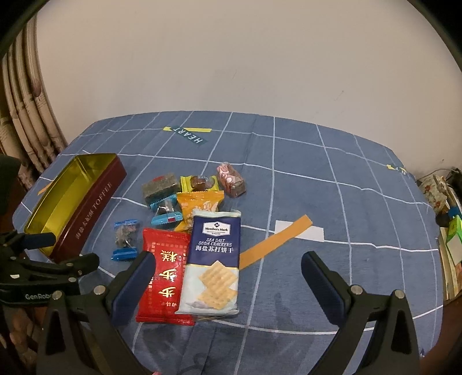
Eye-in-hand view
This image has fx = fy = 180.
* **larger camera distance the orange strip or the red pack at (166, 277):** the orange strip
